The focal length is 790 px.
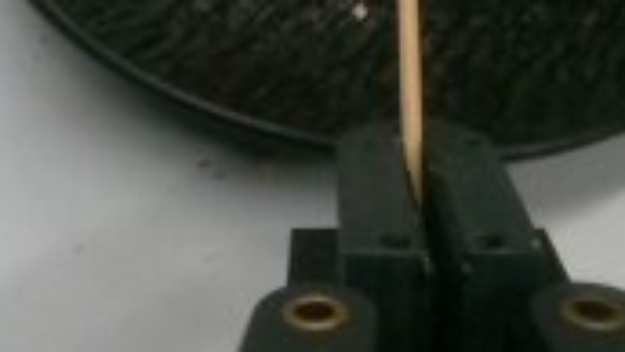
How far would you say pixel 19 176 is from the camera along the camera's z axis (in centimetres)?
17.0

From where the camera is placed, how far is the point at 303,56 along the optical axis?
0.180 m

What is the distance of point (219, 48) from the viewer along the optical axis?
17.4 centimetres

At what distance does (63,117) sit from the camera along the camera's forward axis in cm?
17.9

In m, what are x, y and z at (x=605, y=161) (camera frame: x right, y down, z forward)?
(0.071, -0.004, 0.191)

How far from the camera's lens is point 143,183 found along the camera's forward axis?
6.78 inches

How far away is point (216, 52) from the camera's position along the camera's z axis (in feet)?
0.568

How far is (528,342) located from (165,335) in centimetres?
9.7

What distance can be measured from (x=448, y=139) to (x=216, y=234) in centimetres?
7.9

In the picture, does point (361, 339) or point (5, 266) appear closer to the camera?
point (361, 339)

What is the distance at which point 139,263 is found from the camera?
0.530 ft

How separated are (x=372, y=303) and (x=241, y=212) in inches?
3.92

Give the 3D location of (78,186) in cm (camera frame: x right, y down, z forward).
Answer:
(-5.0, 0.2, 17.0)

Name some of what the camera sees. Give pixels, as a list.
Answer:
- thin wooden skewer [405, 34]

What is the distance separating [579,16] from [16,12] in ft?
0.468

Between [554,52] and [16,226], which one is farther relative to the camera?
[554,52]

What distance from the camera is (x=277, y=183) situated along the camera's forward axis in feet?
0.578

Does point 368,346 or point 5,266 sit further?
point 5,266
